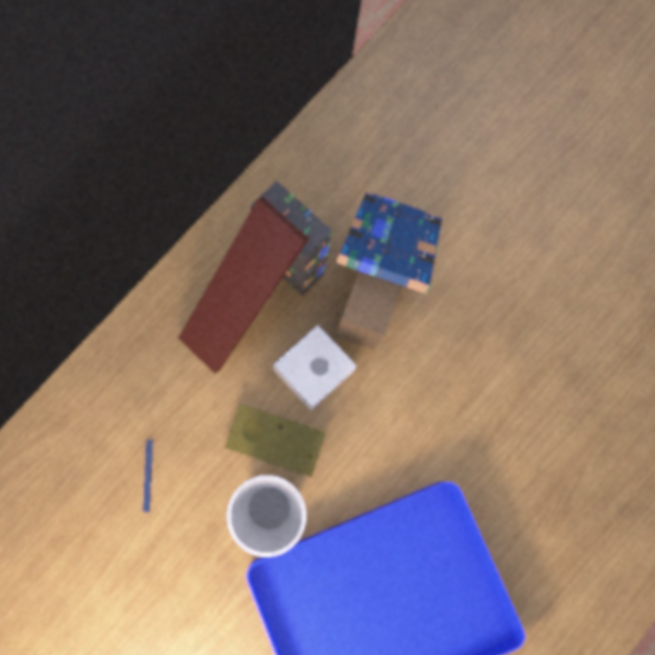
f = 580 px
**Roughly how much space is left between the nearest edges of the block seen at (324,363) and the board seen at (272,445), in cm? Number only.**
2

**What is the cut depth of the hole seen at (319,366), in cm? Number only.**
2

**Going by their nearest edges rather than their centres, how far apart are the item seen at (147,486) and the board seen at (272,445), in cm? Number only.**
9

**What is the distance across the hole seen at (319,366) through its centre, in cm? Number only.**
2

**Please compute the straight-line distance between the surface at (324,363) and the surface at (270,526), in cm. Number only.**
20

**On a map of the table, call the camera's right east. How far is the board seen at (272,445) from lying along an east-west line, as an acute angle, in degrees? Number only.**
17

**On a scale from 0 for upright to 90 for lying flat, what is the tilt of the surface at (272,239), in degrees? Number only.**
44

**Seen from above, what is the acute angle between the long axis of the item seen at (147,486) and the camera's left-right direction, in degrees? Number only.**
90

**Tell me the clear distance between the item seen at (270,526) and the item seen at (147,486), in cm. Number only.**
11

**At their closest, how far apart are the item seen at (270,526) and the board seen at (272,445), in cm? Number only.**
2

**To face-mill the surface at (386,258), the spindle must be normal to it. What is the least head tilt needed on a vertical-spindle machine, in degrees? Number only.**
36

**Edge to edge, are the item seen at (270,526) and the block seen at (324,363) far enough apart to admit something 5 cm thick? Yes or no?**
Yes.

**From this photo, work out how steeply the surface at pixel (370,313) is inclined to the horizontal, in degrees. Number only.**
0

